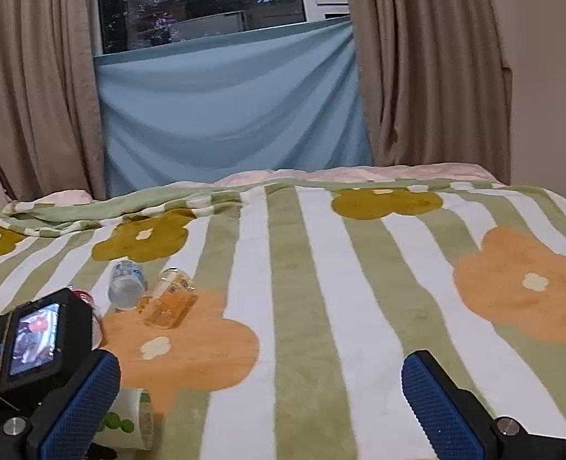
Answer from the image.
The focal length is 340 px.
depth reading for pixel (454, 394) - 0.080 m.
striped flower blanket position in the image - (313, 267)
pixel of the bed - (368, 350)
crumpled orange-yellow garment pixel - No crumpled orange-yellow garment in this image.
